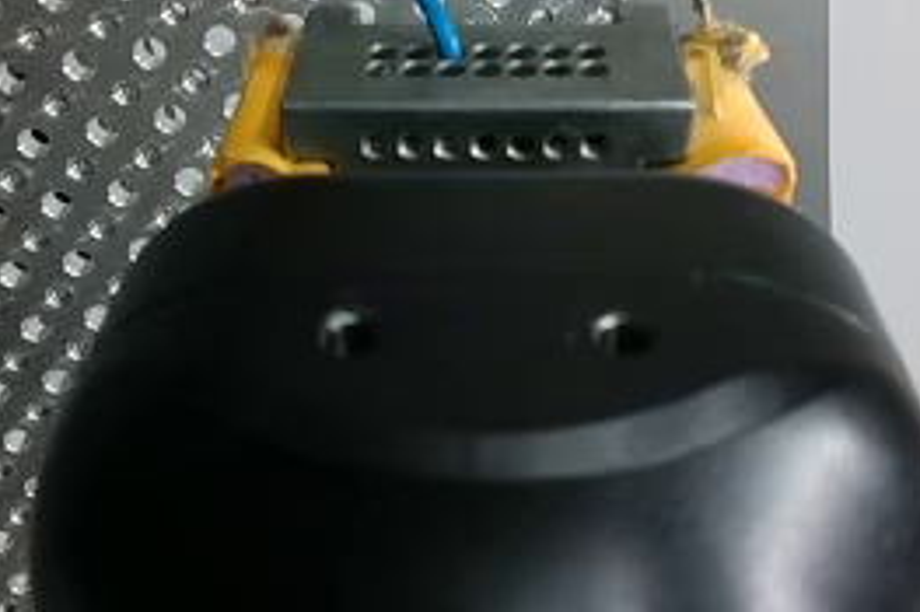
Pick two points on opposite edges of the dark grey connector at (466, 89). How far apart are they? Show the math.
True size ≈ 4.7 cm
Edge pixels: (285, 89), (690, 89)
Apparent size = 690 - 285 = 405 px
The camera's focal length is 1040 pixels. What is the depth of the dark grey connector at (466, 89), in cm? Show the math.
Depth = focal length * true size / apparent size = 1040 * 4.7 / 405 = 12.1 cm
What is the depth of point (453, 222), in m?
0.091
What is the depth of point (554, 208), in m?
0.094
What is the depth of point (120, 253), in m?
0.324
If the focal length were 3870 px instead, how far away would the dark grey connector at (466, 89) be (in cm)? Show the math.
Depth = focal length * true size / apparent size = 3870 * 4.7 / 405 = 44.9 cm
